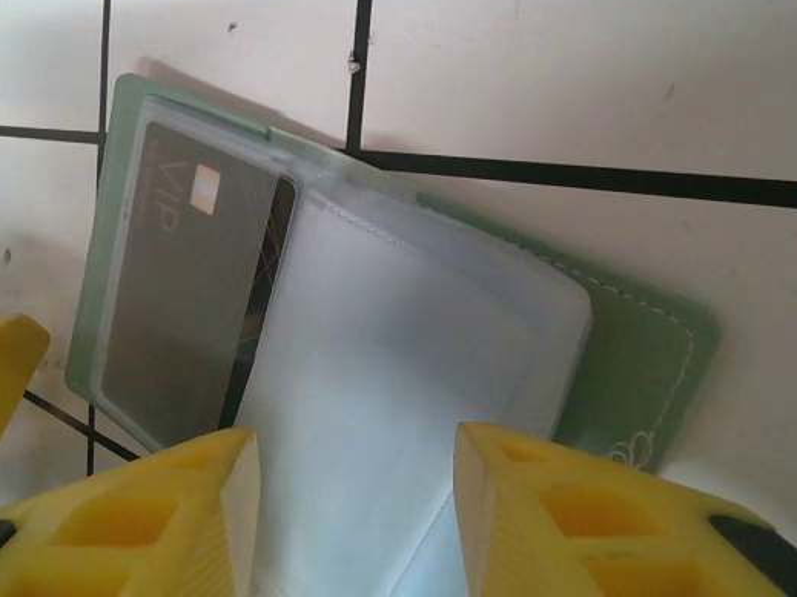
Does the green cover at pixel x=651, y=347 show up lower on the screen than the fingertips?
no
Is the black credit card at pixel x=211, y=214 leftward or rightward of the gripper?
left
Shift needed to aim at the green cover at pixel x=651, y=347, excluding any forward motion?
2.0 inches to the right; 0.4 inches up
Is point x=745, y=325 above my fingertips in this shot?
yes
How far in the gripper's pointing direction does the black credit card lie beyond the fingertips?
3.1 inches
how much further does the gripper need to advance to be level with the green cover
0.6 inches
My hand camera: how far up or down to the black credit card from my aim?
0.2 inches up
